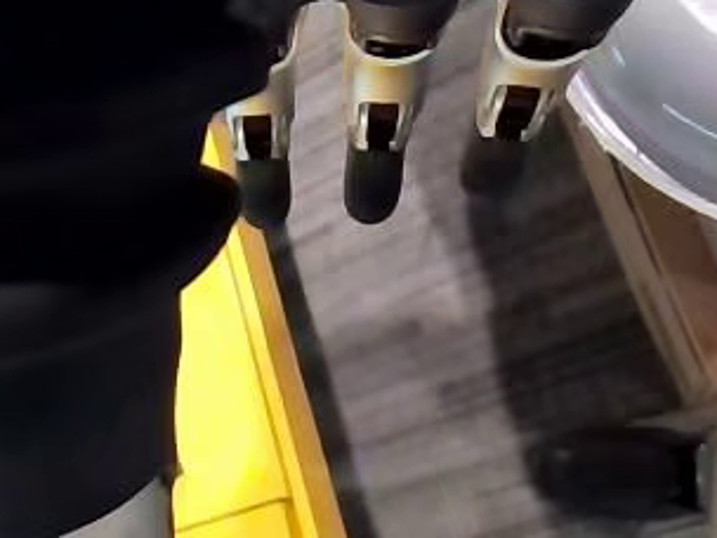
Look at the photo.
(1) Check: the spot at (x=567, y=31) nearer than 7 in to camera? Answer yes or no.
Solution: yes
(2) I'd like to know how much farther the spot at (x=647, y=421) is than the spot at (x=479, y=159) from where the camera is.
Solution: The spot at (x=647, y=421) is 16.1 in farther back.
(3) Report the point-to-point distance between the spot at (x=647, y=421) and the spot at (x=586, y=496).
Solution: 2.9 in
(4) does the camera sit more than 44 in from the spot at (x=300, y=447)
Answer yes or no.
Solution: no
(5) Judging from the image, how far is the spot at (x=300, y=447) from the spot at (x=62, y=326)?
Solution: approx 16.9 in
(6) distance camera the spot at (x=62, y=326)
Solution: Estimated at 1.8 in.
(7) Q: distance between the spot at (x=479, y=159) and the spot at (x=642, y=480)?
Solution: Just about 18.2 in.
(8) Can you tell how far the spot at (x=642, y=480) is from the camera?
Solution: About 21.6 in from the camera.
